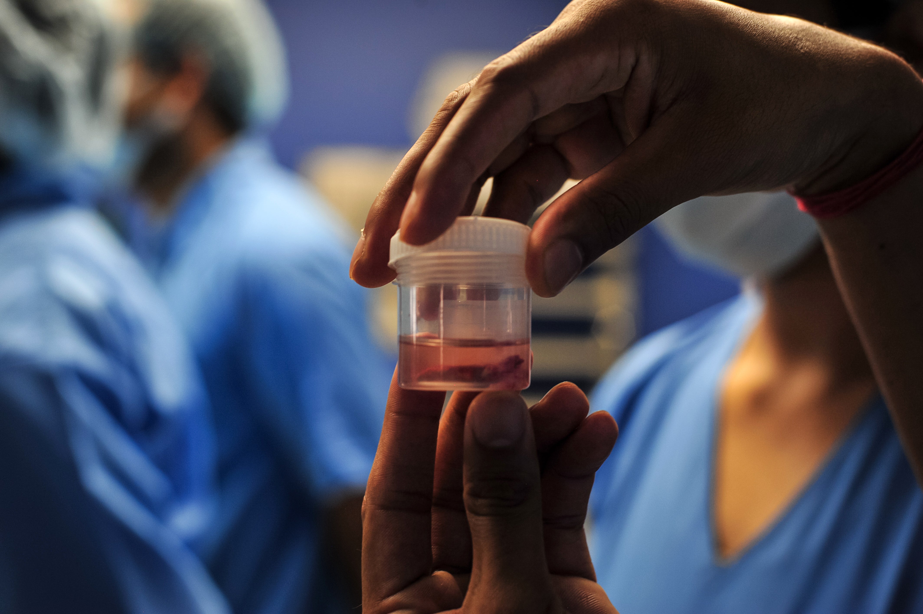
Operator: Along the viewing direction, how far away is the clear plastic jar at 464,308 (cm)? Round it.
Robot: 31 cm.
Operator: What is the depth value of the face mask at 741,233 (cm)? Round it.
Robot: 55 cm.
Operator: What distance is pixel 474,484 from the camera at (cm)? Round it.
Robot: 29 cm.
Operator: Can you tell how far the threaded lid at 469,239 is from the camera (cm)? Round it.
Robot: 30 cm.
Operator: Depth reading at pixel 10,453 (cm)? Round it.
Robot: 52 cm.
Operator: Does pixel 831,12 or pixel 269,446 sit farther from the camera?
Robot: Pixel 269,446.
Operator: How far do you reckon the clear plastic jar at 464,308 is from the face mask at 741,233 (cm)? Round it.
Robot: 30 cm.
